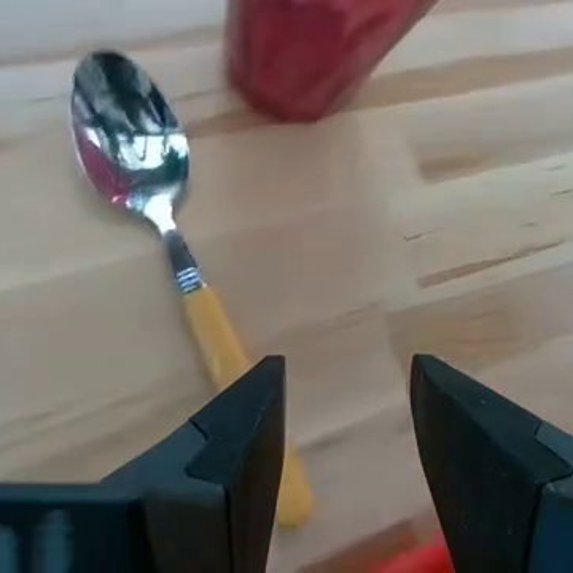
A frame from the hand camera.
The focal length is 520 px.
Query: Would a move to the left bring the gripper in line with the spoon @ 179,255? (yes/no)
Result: Yes
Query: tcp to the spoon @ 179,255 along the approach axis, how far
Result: 10.3 centimeters
